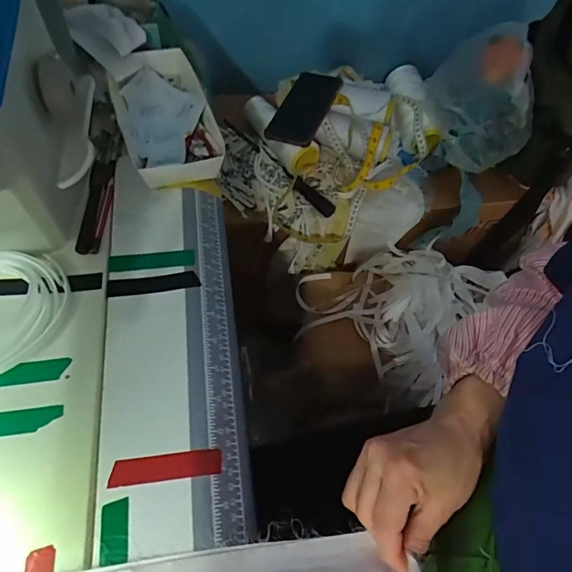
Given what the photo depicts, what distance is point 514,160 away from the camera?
0.660 metres

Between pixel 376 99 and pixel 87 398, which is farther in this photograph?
pixel 376 99

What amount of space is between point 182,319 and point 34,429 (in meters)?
0.132

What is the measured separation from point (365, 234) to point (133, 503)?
0.545 metres

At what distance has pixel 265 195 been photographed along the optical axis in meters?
0.663

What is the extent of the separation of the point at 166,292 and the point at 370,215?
411 millimetres

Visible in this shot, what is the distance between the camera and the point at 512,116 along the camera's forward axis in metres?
0.601

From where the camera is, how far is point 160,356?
33.3 centimetres

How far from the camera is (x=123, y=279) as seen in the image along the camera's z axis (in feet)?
1.218

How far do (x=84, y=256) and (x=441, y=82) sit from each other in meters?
0.657

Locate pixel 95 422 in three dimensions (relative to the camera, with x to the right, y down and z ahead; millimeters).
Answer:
(-141, 101, 307)

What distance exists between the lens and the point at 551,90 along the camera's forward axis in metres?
0.620

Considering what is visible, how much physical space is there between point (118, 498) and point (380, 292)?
51.7 cm

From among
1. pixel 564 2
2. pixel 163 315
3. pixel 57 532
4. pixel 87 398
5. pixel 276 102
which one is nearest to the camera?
pixel 57 532

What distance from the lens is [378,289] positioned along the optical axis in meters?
0.703

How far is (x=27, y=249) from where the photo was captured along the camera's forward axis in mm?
361

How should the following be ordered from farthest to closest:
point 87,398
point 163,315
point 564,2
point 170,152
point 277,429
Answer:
point 277,429 → point 564,2 → point 170,152 → point 163,315 → point 87,398

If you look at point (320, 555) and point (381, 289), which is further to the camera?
point (381, 289)

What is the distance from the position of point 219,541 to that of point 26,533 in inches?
4.92

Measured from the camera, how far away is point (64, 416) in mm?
308

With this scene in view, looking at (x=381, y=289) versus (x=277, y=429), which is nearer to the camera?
(x=381, y=289)

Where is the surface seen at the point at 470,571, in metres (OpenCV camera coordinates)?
(0.131, 0.203, 0.294)

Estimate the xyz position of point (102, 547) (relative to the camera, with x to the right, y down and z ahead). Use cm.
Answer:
(-11.8, 16.8, 26.7)
